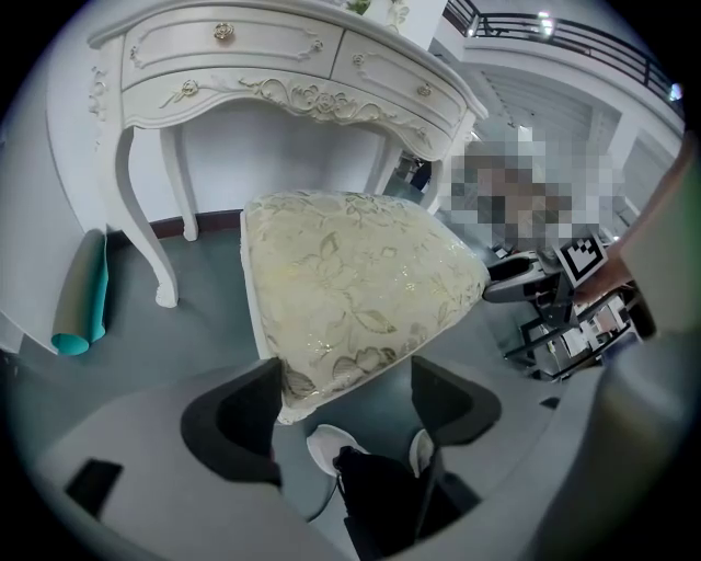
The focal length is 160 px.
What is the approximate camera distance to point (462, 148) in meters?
0.401

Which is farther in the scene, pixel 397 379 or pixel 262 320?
pixel 397 379

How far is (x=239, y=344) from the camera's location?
45.5 cm

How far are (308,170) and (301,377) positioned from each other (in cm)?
86.5

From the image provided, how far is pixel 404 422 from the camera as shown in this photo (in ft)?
1.450

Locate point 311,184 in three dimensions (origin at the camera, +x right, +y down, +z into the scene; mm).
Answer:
(-187, -485, 766)

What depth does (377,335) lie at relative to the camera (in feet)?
0.325

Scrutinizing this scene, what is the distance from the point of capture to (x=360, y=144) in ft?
2.223

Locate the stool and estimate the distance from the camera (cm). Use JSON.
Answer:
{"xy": [351, 285], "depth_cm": 11.1}

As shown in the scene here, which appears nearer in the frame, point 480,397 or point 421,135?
point 480,397

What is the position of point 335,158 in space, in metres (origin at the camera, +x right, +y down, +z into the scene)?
(-0.061, -0.592, 0.699)

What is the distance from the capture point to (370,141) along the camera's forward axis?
68.3 cm

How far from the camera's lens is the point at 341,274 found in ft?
0.374

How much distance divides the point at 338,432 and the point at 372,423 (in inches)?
5.50

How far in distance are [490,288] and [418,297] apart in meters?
0.174

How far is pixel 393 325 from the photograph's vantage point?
0.105 meters

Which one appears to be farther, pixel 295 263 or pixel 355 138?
pixel 355 138

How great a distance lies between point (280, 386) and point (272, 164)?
0.835 m
